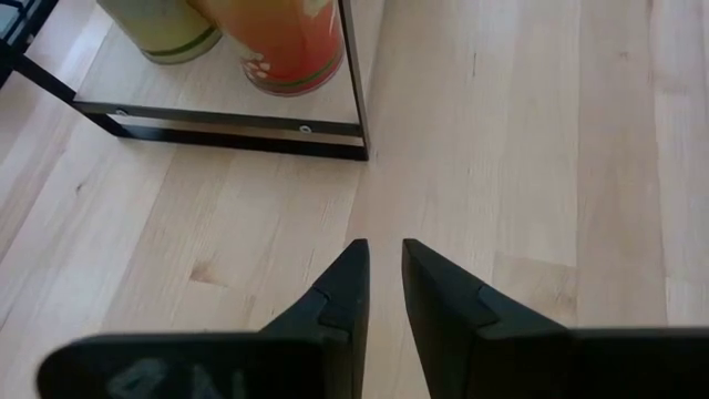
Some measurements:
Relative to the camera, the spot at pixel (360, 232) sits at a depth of 0.232 m.
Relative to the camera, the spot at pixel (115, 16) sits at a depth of 0.212 m.
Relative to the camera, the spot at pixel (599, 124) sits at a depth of 0.242 m.
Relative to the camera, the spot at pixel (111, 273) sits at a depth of 0.238 m.
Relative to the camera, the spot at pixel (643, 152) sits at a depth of 0.232 m.
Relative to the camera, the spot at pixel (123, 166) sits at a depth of 0.268 m.
